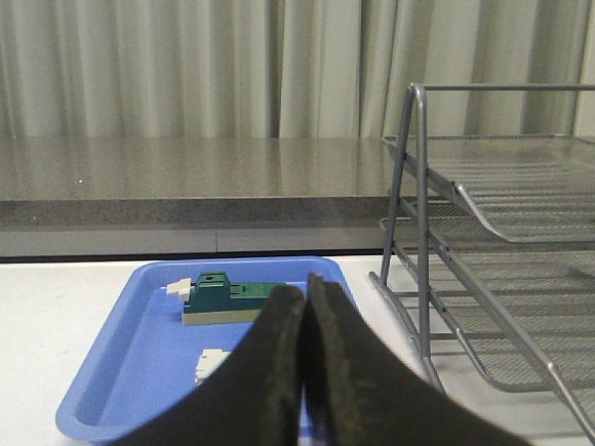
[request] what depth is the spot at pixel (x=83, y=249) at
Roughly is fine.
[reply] 76 centimetres
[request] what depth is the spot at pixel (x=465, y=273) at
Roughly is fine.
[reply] 40 centimetres
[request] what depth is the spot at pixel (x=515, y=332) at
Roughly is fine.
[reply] 32 centimetres
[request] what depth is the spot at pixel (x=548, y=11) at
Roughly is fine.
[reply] 140 centimetres
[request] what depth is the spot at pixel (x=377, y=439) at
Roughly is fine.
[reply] 6 centimetres
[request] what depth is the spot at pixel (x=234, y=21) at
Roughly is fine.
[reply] 136 centimetres
